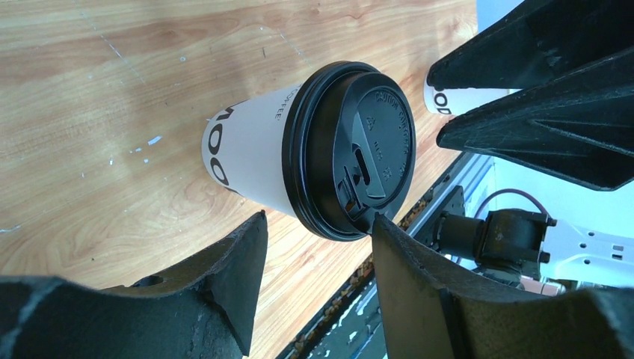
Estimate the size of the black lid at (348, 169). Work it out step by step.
Actual size ≈ 8.3 cm
Edge pixels: (348, 62), (348, 240)
Size in the image = 240 − 62 = 178 px
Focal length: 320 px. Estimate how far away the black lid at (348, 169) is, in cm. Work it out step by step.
Depth = focal length × actual size ÷ size in the image = 320 × 8.3 ÷ 178 = 14.9 cm
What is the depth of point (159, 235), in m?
0.202
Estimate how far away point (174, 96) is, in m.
0.200
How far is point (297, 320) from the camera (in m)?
0.300
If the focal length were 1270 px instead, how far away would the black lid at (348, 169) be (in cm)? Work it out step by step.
Depth = focal length × actual size ÷ size in the image = 1270 × 8.3 ÷ 178 = 59.2 cm
